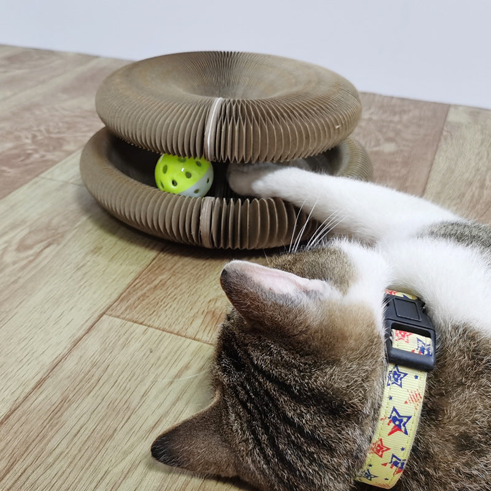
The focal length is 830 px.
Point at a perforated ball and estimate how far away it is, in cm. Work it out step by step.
Position in the image: (183, 175)
Opposite edges: (155, 170), (212, 180)
Span in the image = sqrt((212 - 155)^2 + (180 - 170)^2) = 58 px
True span ≈ 4.6 cm
Distance from the camera = focal length * true span / span in the image = 830 * 4.6 / 58 = 65.8 cm
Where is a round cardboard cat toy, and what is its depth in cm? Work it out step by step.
Position in the image: (223, 137)
Opposite edges: (80, 162), (355, 125)
Span in the image = sqrt((355 - 80)^2 + (162 - 125)^2) = 277 px
True span ≈ 21.7 cm
Distance from the camera = focal length * true span / span in the image = 830 * 21.7 / 277 = 65.0 cm
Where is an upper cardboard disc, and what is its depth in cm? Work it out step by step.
Position in the image: (228, 107)
Opposite edges: (96, 101), (359, 110)
Span in the image = sqrt((359 - 96)^2 + (110 - 101)^2) = 263 px
True span ≈ 20.6 cm
Distance from the camera = focal length * true span / span in the image = 830 * 20.6 / 263 = 65.0 cm
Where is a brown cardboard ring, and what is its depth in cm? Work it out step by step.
Position in the image: (205, 209)
Opposite edges: (85, 185), (370, 177)
Span in the image = sqrt((370 - 85)^2 + (185 - 177)^2) = 285 px
True span ≈ 22.1 cm
Distance from the camera = focal length * true span / span in the image = 830 * 22.1 / 285 = 64.4 cm
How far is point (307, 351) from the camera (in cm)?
46.6
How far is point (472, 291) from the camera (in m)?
0.499
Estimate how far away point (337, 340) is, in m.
0.467
